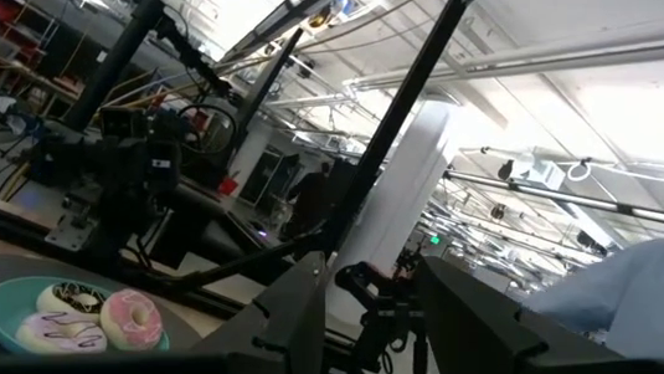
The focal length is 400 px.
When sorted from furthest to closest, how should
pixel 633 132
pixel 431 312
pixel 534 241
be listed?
pixel 534 241
pixel 633 132
pixel 431 312

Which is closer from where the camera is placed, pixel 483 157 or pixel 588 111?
pixel 588 111

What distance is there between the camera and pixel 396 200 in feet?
11.935

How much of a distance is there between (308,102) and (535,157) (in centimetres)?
259.7

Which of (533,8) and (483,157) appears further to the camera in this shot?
(483,157)

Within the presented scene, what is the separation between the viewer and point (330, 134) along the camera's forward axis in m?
4.664

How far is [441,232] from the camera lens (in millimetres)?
4794

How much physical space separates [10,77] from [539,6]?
4.276 metres

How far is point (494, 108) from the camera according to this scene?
4047mm

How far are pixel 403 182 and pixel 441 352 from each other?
11.961ft

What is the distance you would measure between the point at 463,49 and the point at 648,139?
172.1cm

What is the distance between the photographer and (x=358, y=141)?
15.134 feet

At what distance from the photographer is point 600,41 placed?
273.1 cm

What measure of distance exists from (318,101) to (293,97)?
33.6cm

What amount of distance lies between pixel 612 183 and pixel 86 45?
5.212 metres

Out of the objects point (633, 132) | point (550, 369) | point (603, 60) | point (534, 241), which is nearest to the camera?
point (550, 369)

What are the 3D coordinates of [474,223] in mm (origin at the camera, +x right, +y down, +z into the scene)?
(1685, 426, 4683)

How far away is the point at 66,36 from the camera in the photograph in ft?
12.165

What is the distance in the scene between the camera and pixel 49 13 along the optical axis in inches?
143.79

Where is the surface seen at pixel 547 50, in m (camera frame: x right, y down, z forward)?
(1.610, -1.017, 2.969)

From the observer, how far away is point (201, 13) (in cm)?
447.3

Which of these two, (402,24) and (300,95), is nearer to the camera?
(402,24)

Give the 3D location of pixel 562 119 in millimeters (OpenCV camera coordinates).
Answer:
(2121, -615, 3637)
